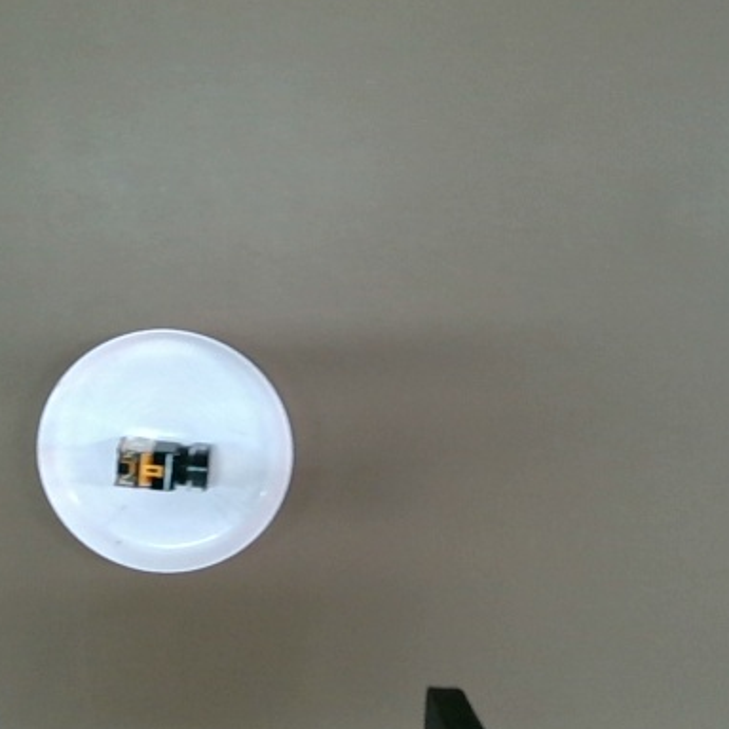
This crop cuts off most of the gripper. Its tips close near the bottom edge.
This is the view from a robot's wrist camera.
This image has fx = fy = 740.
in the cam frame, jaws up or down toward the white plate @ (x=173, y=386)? up
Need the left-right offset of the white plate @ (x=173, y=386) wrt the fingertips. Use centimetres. left by 5.2
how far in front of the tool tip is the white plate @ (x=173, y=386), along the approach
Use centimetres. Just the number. 38.4
